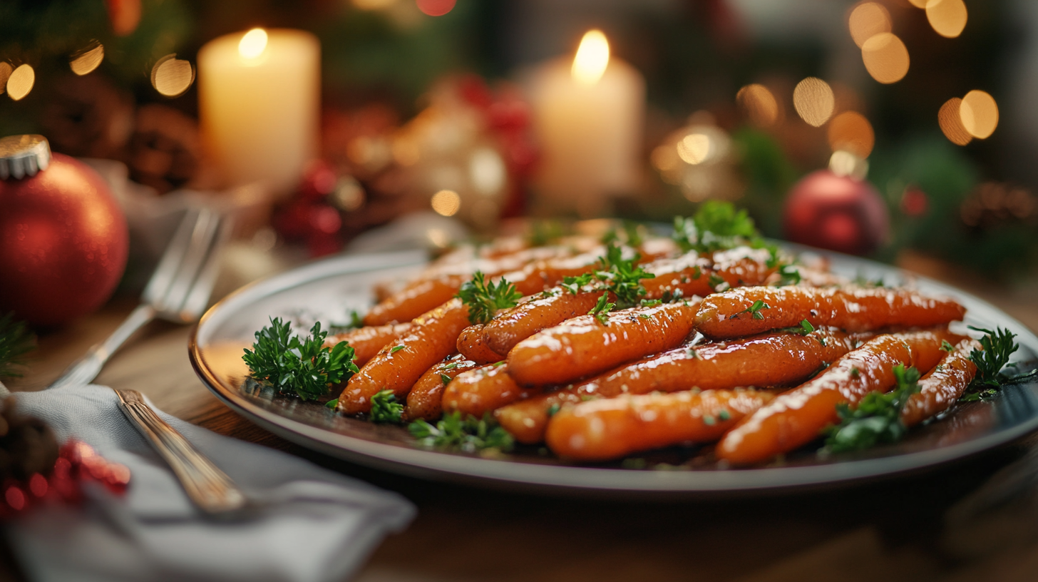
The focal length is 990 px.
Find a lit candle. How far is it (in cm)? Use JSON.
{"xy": [587, 128], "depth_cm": 58.1}
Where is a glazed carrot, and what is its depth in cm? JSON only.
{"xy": [690, 374], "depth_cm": 30.0}
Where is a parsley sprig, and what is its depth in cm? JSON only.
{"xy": [298, 361], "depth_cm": 31.0}
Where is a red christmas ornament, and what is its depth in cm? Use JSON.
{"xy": [835, 213], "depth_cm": 47.1}
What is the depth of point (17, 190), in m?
0.36
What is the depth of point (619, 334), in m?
0.30
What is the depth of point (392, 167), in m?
0.53
